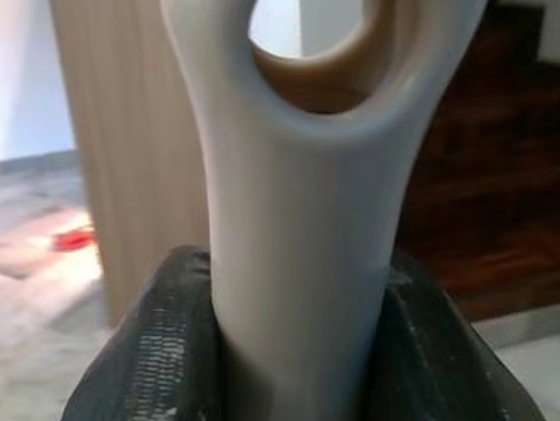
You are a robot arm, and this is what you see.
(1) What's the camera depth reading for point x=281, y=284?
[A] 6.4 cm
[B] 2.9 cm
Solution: A
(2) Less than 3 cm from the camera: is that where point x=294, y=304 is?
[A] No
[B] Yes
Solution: A
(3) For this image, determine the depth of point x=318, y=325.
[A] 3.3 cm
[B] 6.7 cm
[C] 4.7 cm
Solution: B
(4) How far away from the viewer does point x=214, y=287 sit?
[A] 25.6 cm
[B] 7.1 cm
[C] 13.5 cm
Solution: B
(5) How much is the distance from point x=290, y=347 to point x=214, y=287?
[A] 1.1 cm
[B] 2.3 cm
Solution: A
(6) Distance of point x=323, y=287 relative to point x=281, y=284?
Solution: 0.4 cm
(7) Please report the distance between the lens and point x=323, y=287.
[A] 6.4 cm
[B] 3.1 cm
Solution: A
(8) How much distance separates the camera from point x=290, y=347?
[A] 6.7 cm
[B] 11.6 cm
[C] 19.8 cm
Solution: A
